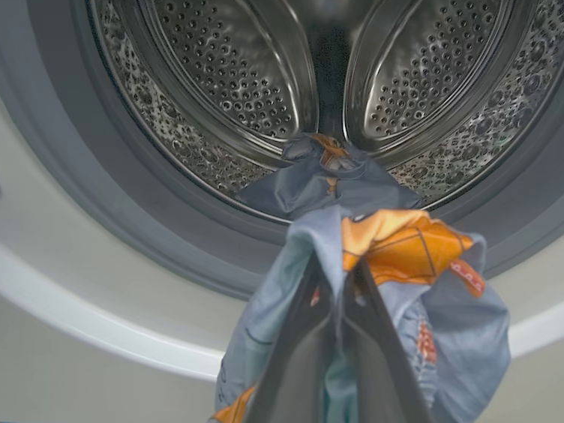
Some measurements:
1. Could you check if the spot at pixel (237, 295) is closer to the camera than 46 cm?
yes
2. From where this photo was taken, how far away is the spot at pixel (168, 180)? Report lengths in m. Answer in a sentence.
Measured from the camera, the spot at pixel (168, 180) is 0.256 m away.
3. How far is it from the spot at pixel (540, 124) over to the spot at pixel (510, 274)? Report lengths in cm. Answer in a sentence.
The distance of the spot at pixel (540, 124) from the spot at pixel (510, 274) is about 10.9 cm.
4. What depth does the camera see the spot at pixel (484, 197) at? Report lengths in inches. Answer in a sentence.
From where the picture was taken, the spot at pixel (484, 197) is about 10.0 in away.
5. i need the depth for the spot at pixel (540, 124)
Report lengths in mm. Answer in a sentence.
Seen from the camera, the spot at pixel (540, 124) lies at a depth of 225 mm.
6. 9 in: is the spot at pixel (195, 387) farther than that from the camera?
yes
